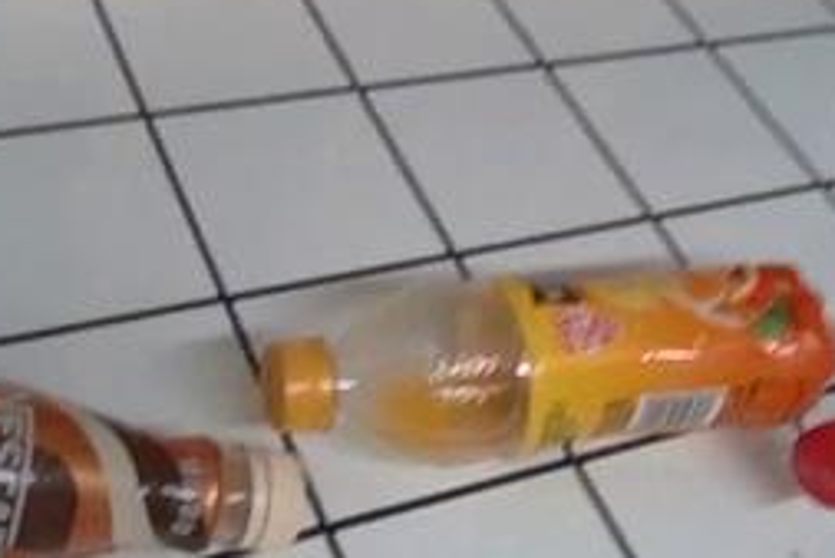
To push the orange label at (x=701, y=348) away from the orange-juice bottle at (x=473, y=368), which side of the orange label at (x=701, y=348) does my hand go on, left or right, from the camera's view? Left
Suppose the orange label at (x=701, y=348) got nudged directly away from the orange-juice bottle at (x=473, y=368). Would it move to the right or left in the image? Right
